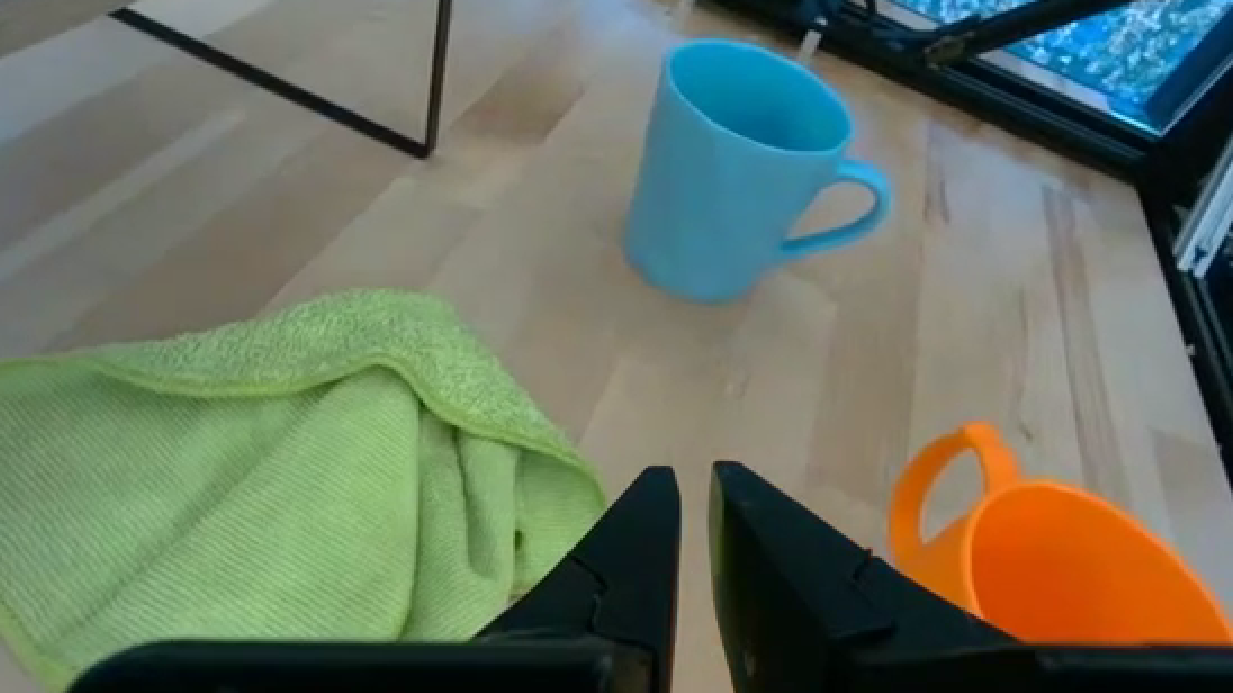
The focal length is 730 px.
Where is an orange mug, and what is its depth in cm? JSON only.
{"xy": [1054, 570], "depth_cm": 23.1}
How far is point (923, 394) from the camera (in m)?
0.370
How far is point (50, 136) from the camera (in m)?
0.321
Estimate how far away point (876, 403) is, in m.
0.356
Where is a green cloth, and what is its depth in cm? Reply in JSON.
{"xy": [268, 457], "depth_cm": 23.3}
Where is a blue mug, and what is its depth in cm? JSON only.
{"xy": [739, 165], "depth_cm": 29.8}
